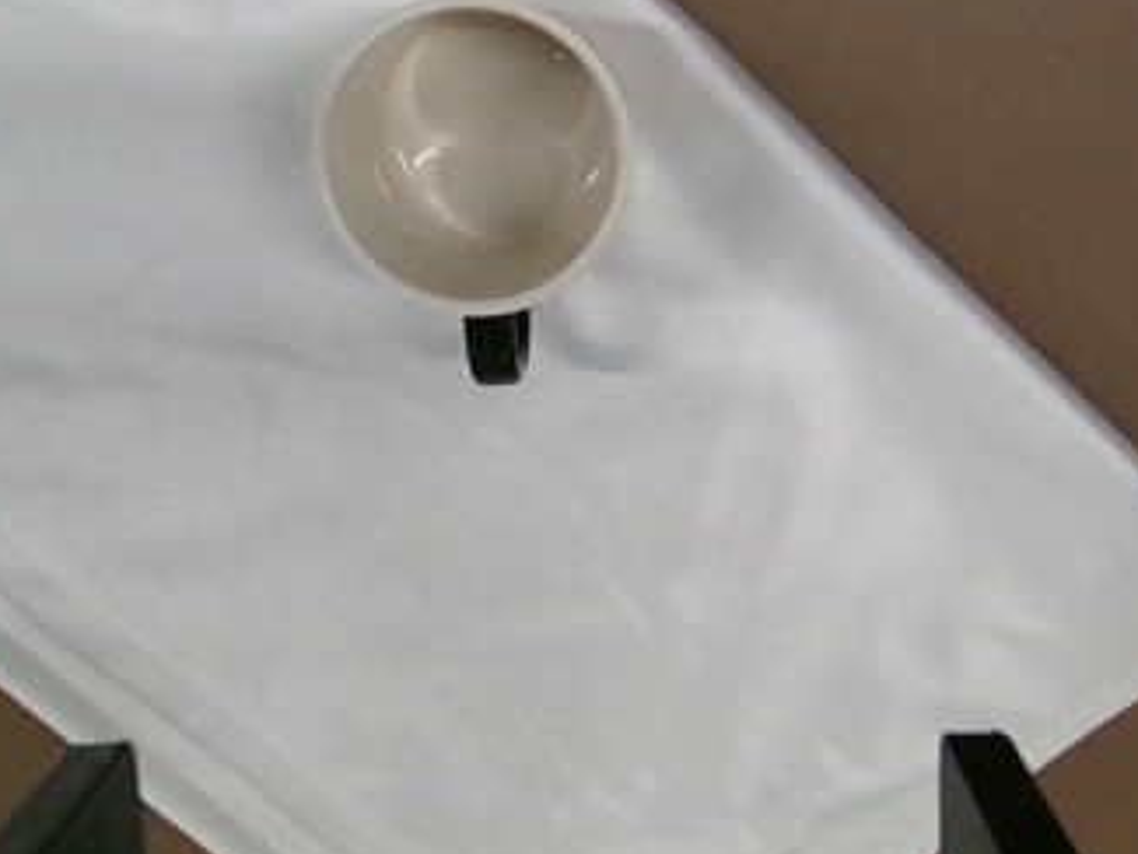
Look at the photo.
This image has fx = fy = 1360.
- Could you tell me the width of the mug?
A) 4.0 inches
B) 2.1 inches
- A
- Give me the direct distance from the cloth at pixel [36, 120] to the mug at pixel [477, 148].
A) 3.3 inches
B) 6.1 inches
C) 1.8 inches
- B
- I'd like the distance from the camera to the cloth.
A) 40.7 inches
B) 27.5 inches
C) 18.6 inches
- C
